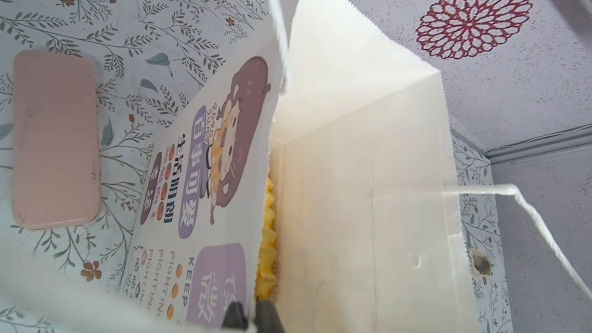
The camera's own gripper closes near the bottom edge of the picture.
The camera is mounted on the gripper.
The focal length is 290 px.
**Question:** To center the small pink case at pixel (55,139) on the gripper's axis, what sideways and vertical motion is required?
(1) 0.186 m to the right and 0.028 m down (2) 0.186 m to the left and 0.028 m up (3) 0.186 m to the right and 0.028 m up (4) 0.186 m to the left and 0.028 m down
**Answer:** 4

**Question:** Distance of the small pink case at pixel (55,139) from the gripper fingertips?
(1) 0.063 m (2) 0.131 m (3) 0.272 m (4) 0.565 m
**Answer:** 3

